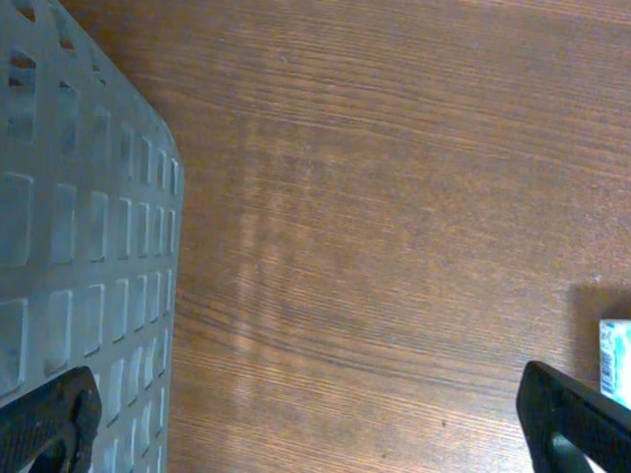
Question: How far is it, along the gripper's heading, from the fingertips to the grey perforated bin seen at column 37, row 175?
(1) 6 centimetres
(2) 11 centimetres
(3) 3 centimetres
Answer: (1)

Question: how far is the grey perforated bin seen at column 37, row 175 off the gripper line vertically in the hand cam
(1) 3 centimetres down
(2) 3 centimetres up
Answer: (2)

